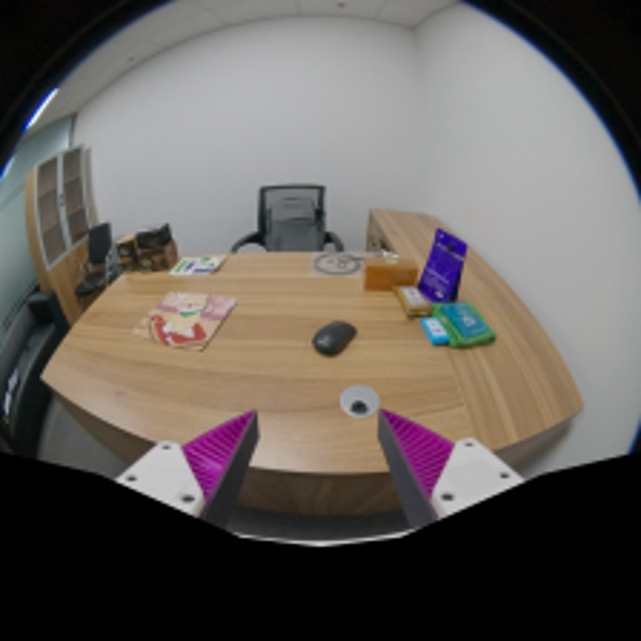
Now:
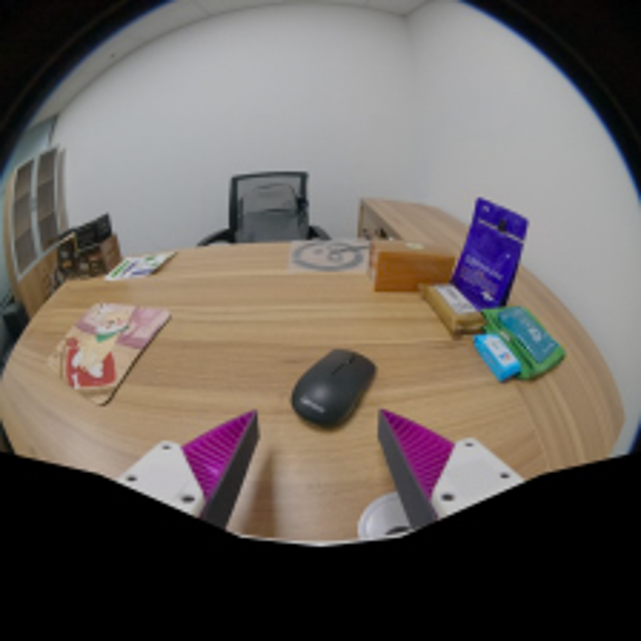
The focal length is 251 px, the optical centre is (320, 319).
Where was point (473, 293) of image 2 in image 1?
[429, 292]
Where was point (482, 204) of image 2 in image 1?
[439, 233]
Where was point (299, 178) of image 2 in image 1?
[317, 191]
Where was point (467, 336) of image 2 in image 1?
[418, 318]
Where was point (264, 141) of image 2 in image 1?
[287, 154]
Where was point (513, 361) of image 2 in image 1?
[443, 334]
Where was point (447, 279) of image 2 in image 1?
[413, 282]
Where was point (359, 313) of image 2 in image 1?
[352, 302]
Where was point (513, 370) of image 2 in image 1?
[442, 339]
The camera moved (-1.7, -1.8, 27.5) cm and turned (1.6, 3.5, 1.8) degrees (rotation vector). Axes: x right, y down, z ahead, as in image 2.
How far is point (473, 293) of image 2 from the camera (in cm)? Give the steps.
Match in image 1: (429, 292)
Lens distortion: too large to triangulate
Estimated depth ≈ 41.2 cm
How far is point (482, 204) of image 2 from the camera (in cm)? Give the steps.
Match in image 1: (439, 233)
Lens distortion: too large to triangulate
Estimated depth ≈ 35.5 cm
